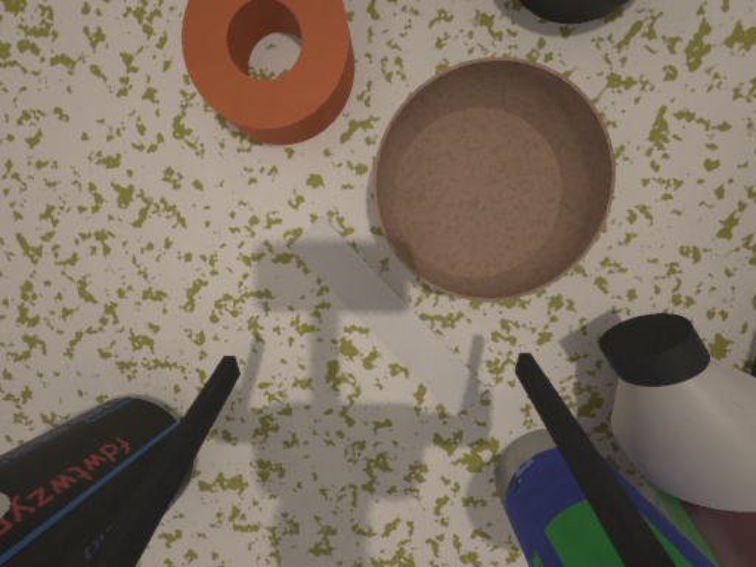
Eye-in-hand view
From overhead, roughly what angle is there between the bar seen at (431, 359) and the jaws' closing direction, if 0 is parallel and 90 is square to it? 47°.
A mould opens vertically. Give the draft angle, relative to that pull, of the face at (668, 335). 0°.
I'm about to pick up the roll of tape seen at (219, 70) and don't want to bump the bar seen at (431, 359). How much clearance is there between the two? 4 cm.
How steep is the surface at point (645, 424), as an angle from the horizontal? 74°.
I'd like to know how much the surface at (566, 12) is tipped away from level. 77°.
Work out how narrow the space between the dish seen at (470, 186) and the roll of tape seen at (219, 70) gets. 3 cm.
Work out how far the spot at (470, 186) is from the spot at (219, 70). 12 cm.
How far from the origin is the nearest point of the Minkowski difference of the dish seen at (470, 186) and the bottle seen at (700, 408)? 4 cm.
